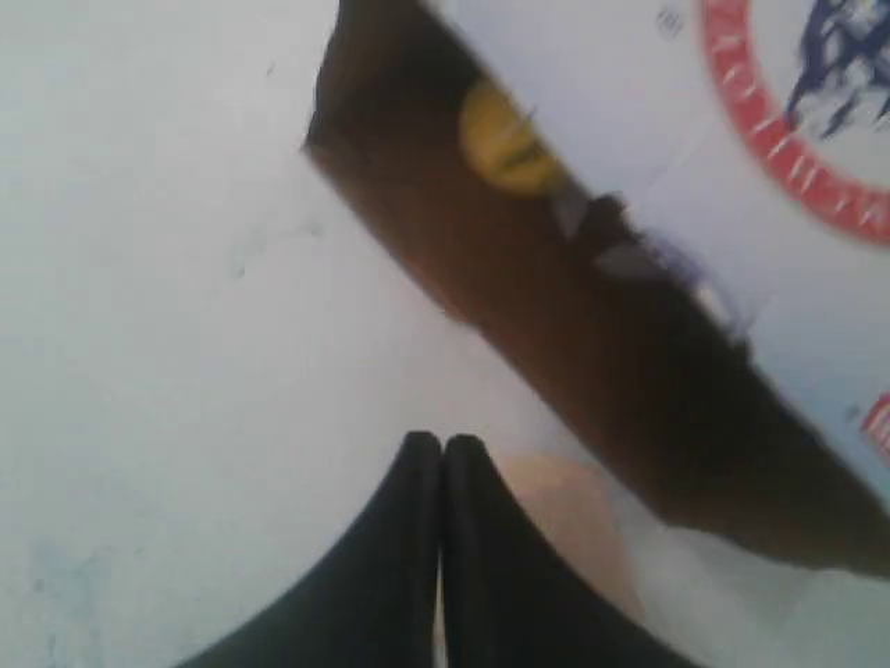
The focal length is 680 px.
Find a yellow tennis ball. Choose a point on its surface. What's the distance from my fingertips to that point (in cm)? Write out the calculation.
Where the fingertips would meet: pixel (439, 487), depth ≈ 12.0 cm
Yellow tennis ball: pixel (505, 152), depth ≈ 30.8 cm
Forward = object depth - fingertip depth = 30.8 - 12.0 = 18.8 cm
Right of the fingertips ≈ 2.9 cm
Down from the fingertips ≈ -10.1 cm
Distance = sqrt(forward^2 + right^2 + down^2) = sqrt(18.8^2 + 2.9^2 + (-10.1)^2) = 21.5 cm
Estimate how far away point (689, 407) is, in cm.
32.1
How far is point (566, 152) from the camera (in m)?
0.17
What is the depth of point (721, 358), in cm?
33.2
